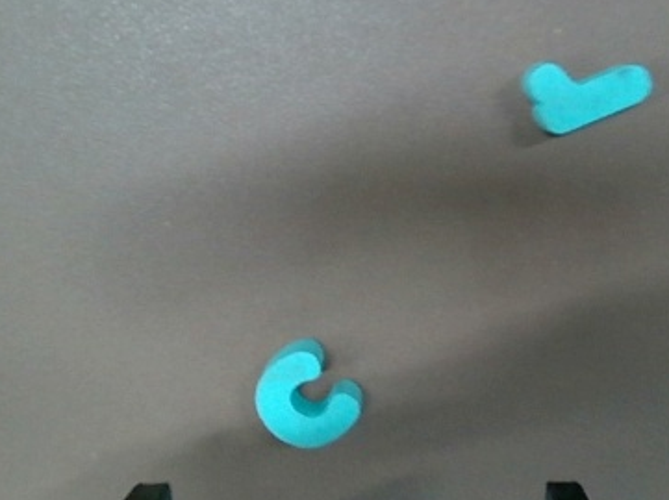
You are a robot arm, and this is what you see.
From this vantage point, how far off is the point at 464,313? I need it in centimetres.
About 17 cm.
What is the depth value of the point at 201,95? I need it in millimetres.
About 165 mm.
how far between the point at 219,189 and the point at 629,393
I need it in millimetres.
About 112 mm.
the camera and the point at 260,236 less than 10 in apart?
Yes.
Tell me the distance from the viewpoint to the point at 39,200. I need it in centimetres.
About 17 cm.
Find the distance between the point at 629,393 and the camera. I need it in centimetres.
About 17 cm.
